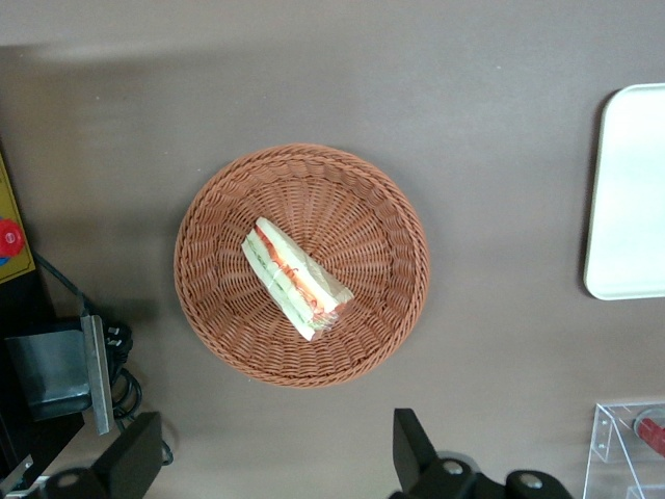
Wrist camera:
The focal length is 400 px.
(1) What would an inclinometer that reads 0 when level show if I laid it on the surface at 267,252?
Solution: 50°.
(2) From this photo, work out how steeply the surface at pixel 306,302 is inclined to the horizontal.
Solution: 42°.
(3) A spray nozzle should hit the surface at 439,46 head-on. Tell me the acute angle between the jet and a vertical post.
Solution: 0°.
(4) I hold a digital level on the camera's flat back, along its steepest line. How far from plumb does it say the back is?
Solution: 76°.
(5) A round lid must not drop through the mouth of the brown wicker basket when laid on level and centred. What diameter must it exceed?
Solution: 10.7 inches.
